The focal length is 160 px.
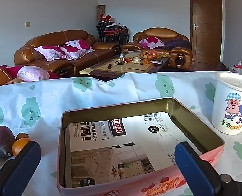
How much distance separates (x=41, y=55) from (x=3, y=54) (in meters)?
0.66

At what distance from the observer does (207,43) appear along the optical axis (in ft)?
12.14

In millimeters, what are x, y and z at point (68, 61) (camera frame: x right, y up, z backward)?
(-749, 531, -2216)

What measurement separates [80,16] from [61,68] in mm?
2235

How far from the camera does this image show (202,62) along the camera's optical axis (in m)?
3.95

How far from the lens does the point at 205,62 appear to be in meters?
3.92

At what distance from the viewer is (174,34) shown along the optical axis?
3550mm

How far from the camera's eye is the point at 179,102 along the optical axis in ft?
0.89

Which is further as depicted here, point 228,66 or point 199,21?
point 199,21

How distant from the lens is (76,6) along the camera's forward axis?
3.34m

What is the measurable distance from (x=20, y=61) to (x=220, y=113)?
8.585 ft

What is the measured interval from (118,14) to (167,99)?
14.706 feet

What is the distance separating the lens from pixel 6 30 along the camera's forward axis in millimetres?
1939

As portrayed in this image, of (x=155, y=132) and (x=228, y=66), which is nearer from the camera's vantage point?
(x=155, y=132)

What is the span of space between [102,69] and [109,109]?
59.51 inches

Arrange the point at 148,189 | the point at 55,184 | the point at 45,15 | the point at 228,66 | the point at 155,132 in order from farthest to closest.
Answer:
the point at 228,66 > the point at 45,15 > the point at 155,132 > the point at 55,184 > the point at 148,189

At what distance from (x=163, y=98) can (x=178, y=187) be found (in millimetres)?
165

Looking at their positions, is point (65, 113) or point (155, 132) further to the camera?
point (155, 132)

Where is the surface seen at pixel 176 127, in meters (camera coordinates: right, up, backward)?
(0.101, -0.053, -0.282)

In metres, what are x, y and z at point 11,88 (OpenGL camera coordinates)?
(-0.247, 0.021, -0.305)

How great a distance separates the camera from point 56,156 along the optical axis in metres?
0.22

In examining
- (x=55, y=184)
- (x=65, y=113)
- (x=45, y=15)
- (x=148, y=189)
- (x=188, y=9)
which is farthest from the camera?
(x=188, y=9)

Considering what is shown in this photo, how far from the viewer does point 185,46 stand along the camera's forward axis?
3252 mm
